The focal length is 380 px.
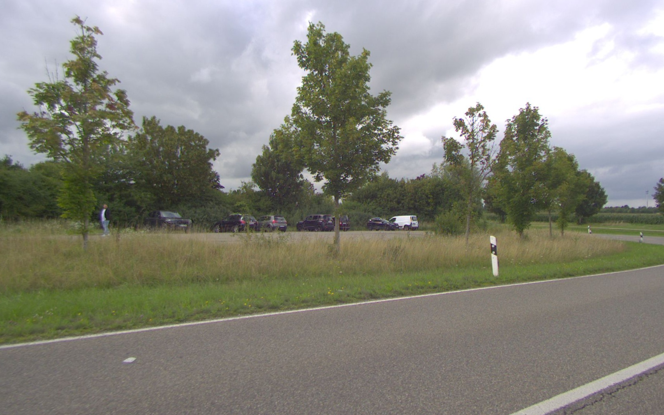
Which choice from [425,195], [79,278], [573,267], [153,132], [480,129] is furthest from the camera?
[425,195]

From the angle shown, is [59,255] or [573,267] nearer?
[59,255]

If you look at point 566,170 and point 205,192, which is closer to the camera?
point 566,170

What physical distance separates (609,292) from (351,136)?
694 centimetres

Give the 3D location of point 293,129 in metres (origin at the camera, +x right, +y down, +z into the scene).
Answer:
(-1.27, -2.49, 12.72)

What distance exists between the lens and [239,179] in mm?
45701

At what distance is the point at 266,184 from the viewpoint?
4602 cm

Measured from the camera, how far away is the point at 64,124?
33.4 ft

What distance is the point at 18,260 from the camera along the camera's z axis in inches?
319

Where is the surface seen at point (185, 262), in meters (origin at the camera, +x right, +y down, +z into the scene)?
(-3.69, 1.33, 9.53)

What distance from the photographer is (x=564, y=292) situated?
7667 millimetres

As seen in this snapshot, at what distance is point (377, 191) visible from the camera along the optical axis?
192 ft

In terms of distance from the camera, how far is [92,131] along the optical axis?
949cm

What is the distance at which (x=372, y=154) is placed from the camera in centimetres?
1262

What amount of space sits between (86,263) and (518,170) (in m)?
20.6

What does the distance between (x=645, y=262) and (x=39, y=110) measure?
1924 cm

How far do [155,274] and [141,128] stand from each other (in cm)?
3068

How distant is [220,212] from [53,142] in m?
26.0

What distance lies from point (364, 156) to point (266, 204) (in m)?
34.0

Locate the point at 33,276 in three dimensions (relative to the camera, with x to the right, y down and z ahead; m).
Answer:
(-5.51, 1.22, 6.90)

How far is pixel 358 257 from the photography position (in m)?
12.1

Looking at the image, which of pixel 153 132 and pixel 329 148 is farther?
pixel 153 132

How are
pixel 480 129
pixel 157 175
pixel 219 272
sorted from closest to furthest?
pixel 219 272 < pixel 480 129 < pixel 157 175
